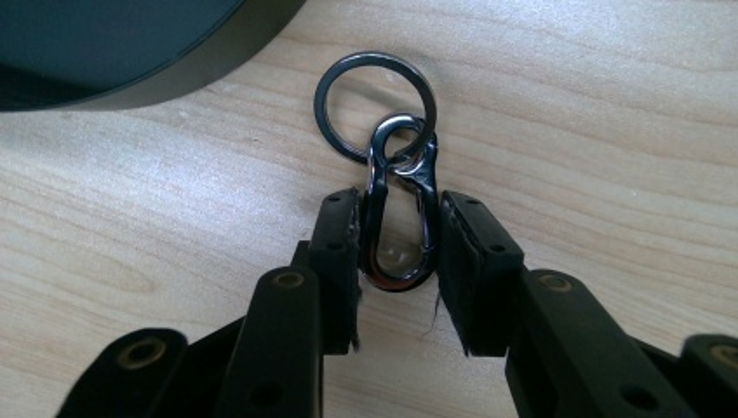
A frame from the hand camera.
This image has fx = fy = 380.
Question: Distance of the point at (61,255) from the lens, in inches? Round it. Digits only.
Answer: 4

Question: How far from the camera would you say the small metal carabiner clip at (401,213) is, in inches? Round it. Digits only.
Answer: 4

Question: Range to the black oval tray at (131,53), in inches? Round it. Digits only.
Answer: 4

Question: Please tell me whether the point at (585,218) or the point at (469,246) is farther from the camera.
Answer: point at (585,218)

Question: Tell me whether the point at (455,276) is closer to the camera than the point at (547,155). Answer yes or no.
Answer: Yes

